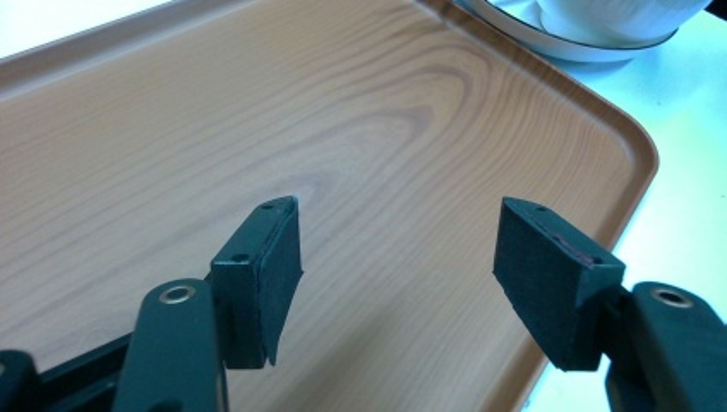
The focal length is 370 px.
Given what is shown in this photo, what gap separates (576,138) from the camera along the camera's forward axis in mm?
229

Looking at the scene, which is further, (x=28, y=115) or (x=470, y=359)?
(x=28, y=115)

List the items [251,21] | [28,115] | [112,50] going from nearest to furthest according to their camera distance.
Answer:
1. [28,115]
2. [112,50]
3. [251,21]

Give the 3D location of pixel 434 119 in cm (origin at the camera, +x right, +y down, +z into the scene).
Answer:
(4.1, -5.1, 21.8)

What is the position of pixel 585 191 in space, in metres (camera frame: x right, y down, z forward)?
(0.125, -0.008, 0.208)

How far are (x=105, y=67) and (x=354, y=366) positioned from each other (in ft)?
0.654

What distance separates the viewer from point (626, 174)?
21.9cm

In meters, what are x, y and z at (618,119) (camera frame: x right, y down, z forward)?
(0.159, -0.054, 0.231)

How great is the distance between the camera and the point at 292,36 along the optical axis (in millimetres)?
235

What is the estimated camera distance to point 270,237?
0.081 meters

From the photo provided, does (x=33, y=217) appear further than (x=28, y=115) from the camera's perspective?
No

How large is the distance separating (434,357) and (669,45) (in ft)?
1.119

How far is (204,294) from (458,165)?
0.162 meters

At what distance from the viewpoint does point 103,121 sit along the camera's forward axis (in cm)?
18.1

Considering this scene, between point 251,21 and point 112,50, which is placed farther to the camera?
point 251,21

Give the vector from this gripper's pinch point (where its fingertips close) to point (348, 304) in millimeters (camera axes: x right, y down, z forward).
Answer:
(-16, 34, 42)

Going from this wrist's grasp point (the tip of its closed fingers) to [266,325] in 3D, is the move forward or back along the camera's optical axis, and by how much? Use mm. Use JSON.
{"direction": "back", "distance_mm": 37}

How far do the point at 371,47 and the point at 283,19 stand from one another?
6.0 centimetres

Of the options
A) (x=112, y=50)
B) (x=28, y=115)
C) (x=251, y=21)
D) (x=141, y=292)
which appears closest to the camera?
(x=141, y=292)

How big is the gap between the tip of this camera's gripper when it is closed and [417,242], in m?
0.065

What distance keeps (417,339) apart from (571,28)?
24.9cm

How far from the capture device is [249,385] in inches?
5.30

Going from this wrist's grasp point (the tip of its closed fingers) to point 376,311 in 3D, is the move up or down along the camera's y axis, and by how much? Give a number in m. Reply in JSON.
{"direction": "down", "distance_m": 0.037}

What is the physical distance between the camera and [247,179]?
0.178m

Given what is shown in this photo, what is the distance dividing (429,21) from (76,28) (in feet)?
0.724

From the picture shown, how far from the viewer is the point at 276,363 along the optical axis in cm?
14.0

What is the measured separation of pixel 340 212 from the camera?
0.581 feet
